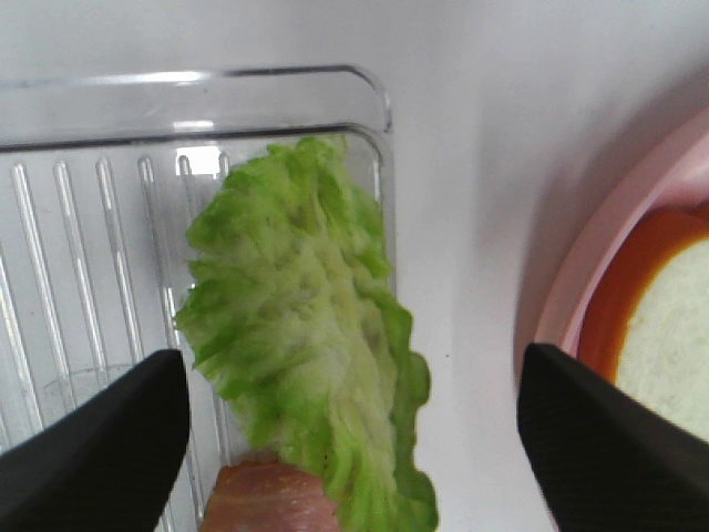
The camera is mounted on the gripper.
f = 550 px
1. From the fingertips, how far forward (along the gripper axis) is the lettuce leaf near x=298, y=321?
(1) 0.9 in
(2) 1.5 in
(2)
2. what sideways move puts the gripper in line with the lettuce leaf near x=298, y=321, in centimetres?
1.5 cm to the left.
